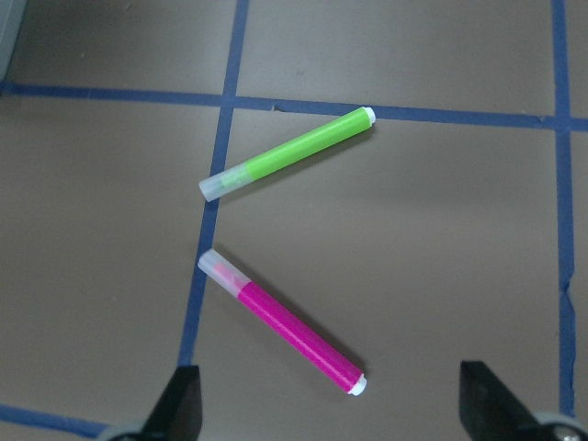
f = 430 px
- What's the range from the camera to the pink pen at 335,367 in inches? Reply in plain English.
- 10 inches.
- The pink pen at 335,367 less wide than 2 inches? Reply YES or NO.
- YES
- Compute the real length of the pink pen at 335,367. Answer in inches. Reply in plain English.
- 5 inches end to end.
